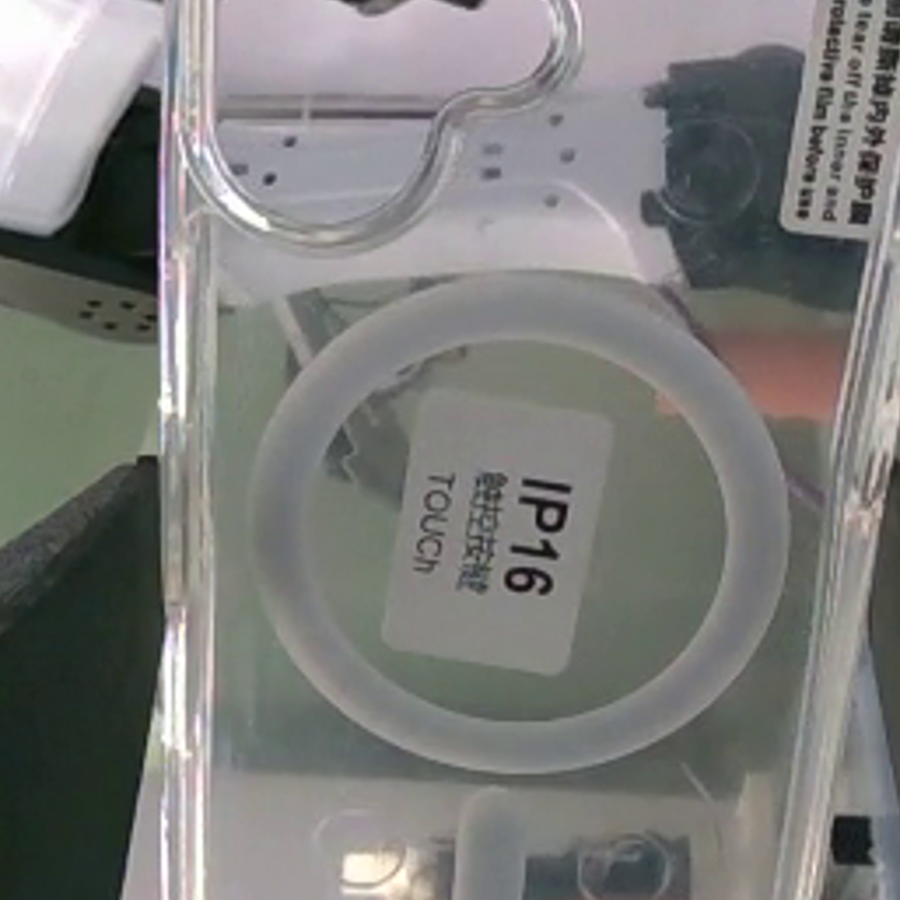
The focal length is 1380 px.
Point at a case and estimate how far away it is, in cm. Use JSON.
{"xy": [548, 271], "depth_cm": 13.7}
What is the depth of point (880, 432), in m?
0.14
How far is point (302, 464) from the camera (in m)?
0.14
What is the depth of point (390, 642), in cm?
14.8
